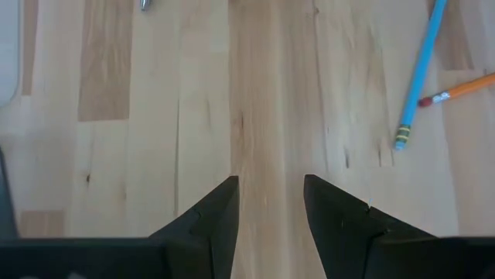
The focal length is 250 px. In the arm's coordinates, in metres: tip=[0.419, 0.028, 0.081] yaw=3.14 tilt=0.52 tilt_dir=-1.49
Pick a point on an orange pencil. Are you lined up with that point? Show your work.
Orange pencil: pixel (464, 87)
Going straight down, the gripper lands at: (267, 182)
Error right in the picture ≈ 0.160 m
Error up in the picture ≈ 0.075 m
Picture right, in the arm's axes = (cos(yaw), sin(yaw)) = (cos(3.14), sin(3.14)) = (-1.000, 0.002)
Picture up, in the arm's axes = (-sin(yaw), cos(yaw)) = (-0.002, -1.000)
Move = error right * picture right + error up * picture up = 0.160 * (-1.000, 0.002) + 0.075 * (-0.002, -1.000) = (-0.160, -0.075) m
New position = tip + move = (0.419, 0.028) + (-0.160, -0.075) = (0.259, -0.047) m
Length of the move = sqrt((-0.160)^2 + (-0.075)^2) = 0.177 m
Lined up (within 0.02 m)? 0.177 >= 0.02, so no
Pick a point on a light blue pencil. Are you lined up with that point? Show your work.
Light blue pencil: pixel (418, 74)
Going straight down, the gripper lands at: (267, 182)
Error right in the picture ≈ 0.125 m
Error up in the picture ≈ 0.088 m
Picture right, in the arm's axes = (cos(yaw), sin(yaw)) = (cos(3.14), sin(3.14)) = (-1.000, 0.002)
Picture up, in the arm's axes = (-sin(yaw), cos(yaw)) = (-0.002, -1.000)
Move = error right * picture right + error up * picture up = 0.125 * (-1.000, 0.002) + 0.088 * (-0.002, -1.000) = (-0.125, -0.088) m
New position = tip + move = (0.419, 0.028) + (-0.125, -0.088) = (0.294, -0.060) m
Length of the move = sqrt((-0.125)^2 + (-0.088)^2) = 0.153 m
Lined up (within 0.02 m)? 0.153 >= 0.02, so no
